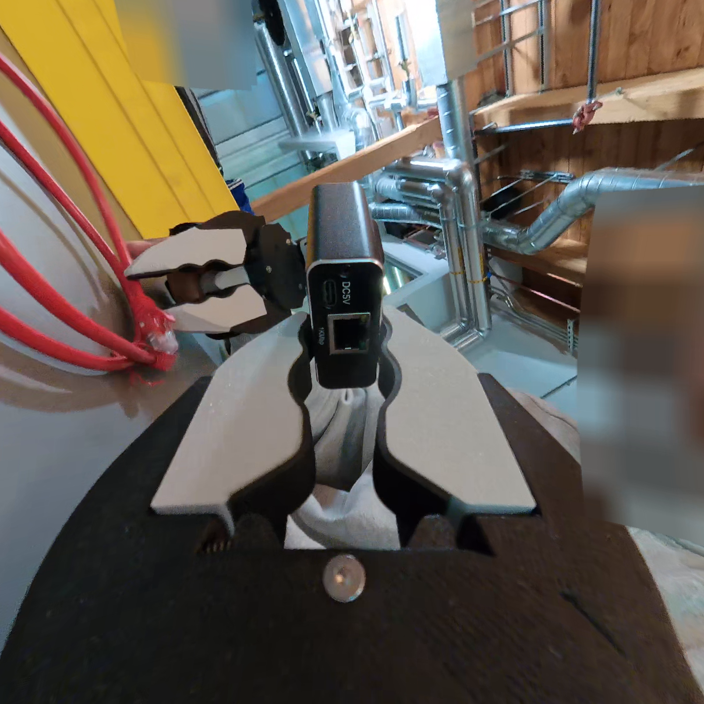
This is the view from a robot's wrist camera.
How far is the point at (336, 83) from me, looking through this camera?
4135 millimeters
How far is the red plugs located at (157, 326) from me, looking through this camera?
191 millimeters
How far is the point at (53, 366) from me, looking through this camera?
130 millimeters
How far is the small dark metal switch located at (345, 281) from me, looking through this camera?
97 millimeters
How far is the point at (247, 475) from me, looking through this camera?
69 millimeters
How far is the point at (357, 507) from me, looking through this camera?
324 millimeters
